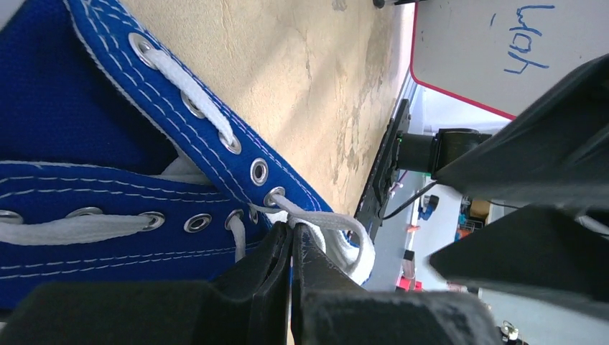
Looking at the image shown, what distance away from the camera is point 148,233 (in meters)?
0.093

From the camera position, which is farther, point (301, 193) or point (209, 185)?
point (301, 193)

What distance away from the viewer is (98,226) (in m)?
0.077

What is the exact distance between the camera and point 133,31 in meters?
0.073

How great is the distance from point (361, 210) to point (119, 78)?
38.7cm

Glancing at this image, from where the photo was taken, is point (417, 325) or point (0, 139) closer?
point (417, 325)

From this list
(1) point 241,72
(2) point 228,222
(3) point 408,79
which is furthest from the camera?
(3) point 408,79

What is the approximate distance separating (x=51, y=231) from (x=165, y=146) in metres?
0.034

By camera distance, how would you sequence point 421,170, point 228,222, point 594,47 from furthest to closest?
1. point 421,170
2. point 594,47
3. point 228,222

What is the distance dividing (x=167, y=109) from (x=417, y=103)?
0.681 meters

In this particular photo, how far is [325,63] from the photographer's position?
0.873 ft

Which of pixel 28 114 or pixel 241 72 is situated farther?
pixel 241 72

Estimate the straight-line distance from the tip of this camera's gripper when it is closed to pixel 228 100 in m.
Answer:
0.077

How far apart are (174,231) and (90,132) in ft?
0.131

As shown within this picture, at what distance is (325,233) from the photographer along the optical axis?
0.135 m

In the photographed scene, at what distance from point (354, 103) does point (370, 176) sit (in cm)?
14.4

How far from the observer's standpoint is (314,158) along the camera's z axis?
0.279 m

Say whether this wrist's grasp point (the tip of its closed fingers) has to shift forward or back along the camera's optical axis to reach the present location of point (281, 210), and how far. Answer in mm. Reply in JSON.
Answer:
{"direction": "back", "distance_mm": 24}

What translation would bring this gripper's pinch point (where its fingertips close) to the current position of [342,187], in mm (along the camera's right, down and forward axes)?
(47, -11, 212)

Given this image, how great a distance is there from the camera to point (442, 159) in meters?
0.473

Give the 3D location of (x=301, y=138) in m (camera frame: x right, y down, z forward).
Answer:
(-0.006, -0.030, 0.250)

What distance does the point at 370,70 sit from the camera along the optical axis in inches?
14.86

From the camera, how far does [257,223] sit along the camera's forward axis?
12.9 cm

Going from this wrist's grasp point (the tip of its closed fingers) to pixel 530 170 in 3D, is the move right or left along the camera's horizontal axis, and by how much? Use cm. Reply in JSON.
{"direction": "right", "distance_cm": 8.0}

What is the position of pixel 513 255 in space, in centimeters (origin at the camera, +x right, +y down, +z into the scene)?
(9.1, 3.5, 13.6)

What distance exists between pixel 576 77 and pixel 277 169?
0.378ft

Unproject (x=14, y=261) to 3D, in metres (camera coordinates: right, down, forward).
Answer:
(-0.067, 0.020, 0.069)
